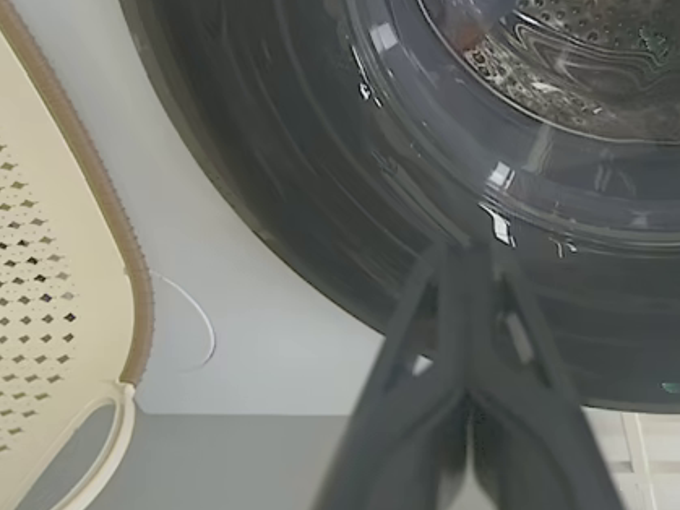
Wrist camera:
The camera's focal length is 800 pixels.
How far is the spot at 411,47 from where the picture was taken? 0.394 m, roughly.
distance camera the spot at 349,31 0.373 m or so.
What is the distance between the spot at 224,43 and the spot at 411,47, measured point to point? They're about 0.093 m apart.
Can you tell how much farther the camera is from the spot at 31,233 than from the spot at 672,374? By about 0.106 m.
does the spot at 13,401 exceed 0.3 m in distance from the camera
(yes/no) Yes
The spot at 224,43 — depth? Approximately 0.365 m.
